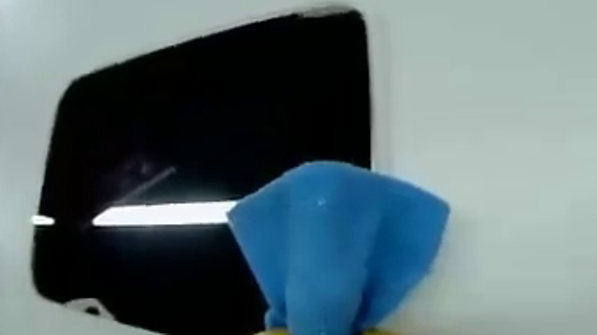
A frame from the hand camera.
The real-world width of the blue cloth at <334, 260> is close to 2.2 in.
